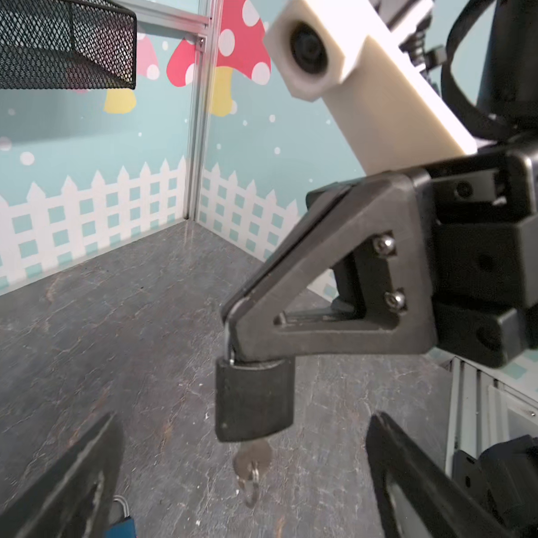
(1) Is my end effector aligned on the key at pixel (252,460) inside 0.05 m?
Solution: yes
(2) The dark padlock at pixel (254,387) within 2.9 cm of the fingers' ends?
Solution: yes
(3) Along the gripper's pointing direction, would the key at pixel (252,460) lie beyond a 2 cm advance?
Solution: no
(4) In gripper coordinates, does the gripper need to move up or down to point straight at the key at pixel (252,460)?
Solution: down
